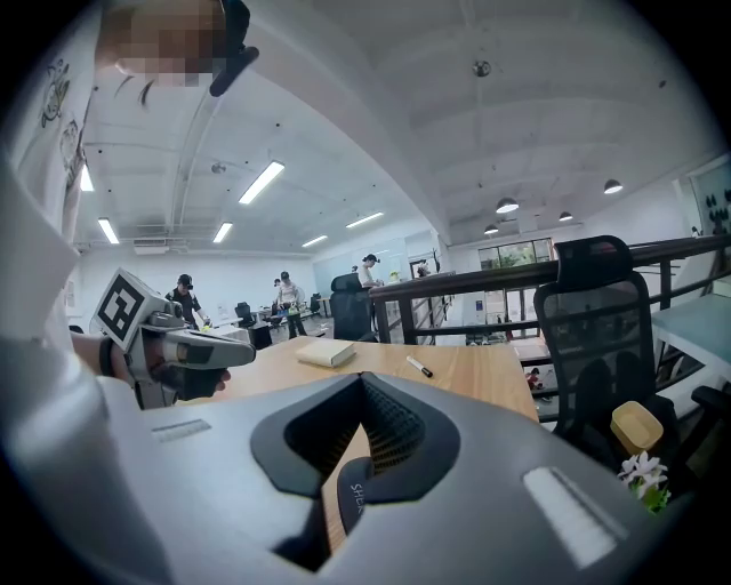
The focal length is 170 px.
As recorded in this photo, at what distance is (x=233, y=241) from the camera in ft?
15.680

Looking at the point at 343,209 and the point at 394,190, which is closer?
the point at 394,190

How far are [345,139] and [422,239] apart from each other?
10.801ft

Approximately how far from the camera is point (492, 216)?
4514mm

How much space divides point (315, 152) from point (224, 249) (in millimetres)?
4296

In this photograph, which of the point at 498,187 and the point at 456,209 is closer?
the point at 498,187

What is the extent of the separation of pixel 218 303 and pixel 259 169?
4041 millimetres

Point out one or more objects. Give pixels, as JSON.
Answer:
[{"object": "case", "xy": [351, 504]}]

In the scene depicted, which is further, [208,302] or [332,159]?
[208,302]

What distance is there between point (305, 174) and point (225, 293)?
4.256m

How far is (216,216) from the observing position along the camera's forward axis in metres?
3.347

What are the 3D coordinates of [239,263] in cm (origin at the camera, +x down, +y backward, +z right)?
(-86.9, -496.7, -423.6)

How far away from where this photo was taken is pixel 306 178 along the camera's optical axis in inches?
124.52

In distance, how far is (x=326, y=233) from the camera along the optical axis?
583.6 cm

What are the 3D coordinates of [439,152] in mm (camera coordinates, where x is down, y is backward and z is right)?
(-2623, -2627, 1407)

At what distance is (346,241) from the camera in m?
5.717

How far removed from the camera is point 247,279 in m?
5.101

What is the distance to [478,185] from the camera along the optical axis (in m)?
3.492
